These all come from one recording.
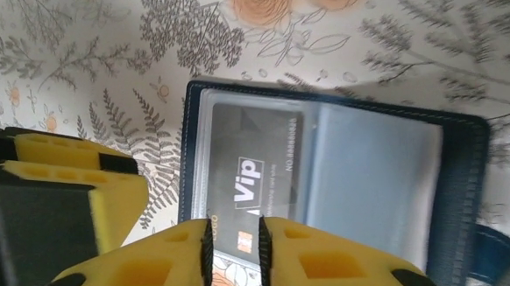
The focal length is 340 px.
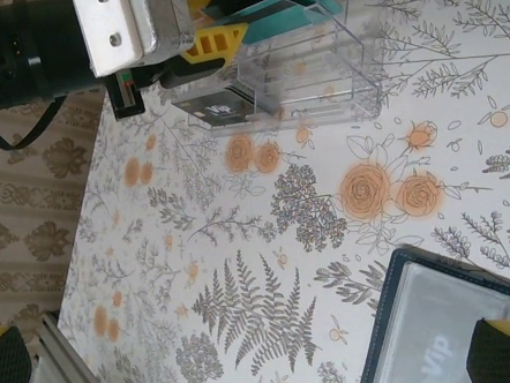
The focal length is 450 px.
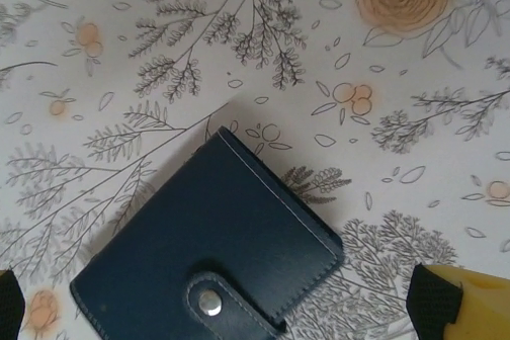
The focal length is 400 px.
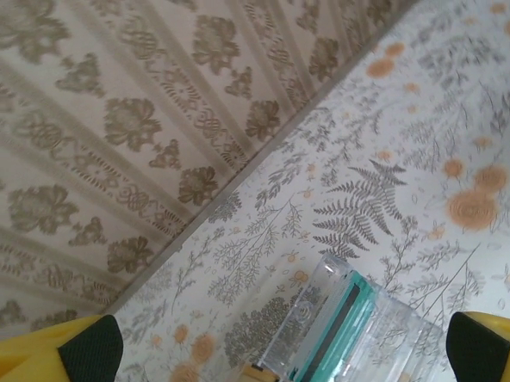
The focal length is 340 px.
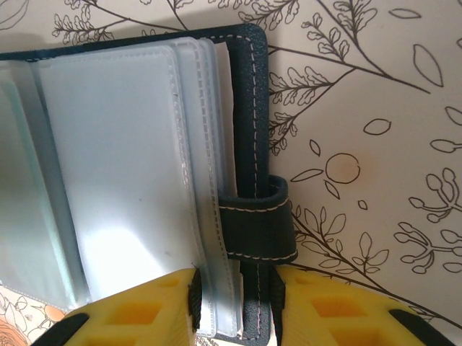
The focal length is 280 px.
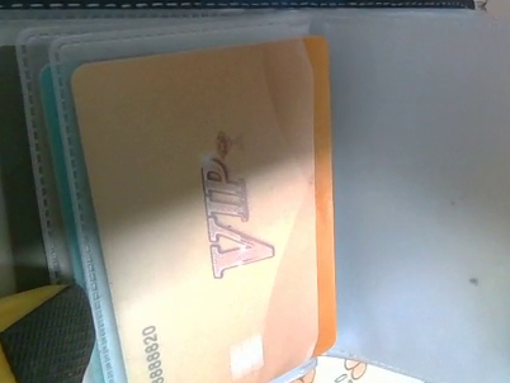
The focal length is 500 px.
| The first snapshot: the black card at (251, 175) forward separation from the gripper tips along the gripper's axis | 86 mm |
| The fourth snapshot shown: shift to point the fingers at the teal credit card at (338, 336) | 46 mm to the right; 131 mm down |
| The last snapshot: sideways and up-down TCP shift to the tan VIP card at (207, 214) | 25 mm to the left; 11 mm up |
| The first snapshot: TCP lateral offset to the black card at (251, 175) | 10 mm to the right |
